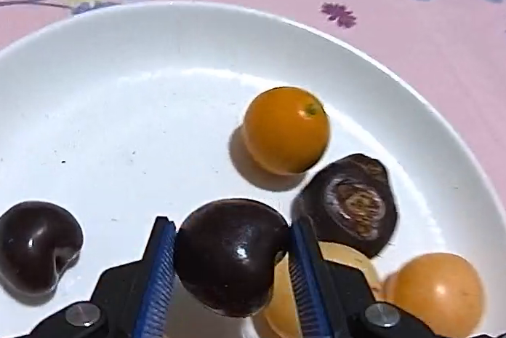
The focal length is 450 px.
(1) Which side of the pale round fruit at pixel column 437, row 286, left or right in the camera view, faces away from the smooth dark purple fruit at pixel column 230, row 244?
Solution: Right
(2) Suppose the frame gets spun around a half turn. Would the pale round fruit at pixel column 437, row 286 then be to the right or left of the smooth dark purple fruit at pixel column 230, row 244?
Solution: Left
